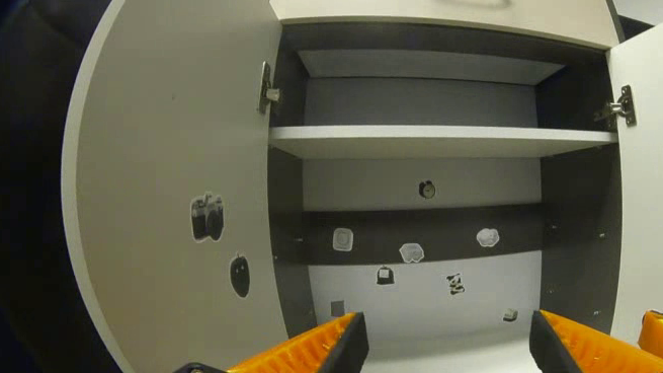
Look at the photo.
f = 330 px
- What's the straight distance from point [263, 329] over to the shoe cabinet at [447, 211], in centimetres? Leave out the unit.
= 41.3
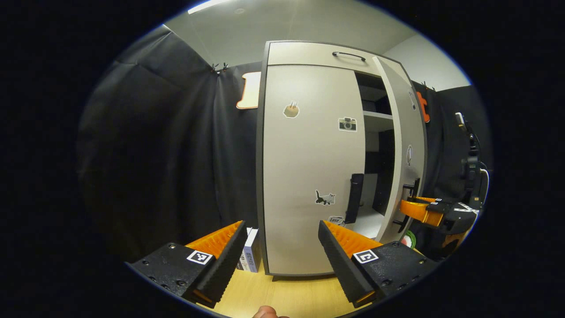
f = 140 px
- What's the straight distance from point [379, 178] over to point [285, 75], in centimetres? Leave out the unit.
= 62.3
